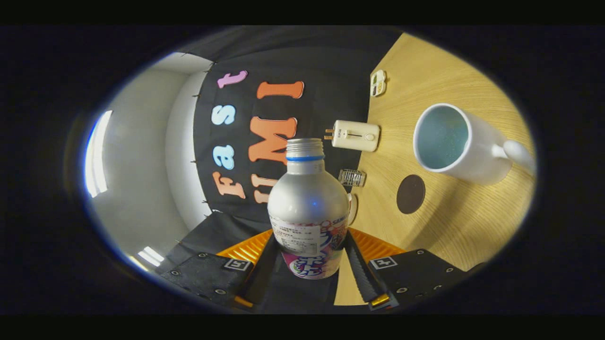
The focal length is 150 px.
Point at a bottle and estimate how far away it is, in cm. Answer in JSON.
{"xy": [307, 204], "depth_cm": 9.4}
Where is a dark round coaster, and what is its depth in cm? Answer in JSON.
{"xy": [410, 192], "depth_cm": 20.1}
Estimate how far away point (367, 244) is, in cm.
10.2
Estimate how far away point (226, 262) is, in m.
0.07
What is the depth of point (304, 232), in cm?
9.7
